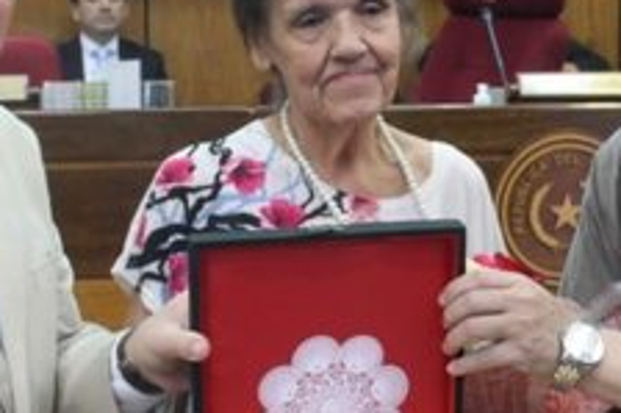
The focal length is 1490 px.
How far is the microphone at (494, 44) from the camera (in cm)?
402.0
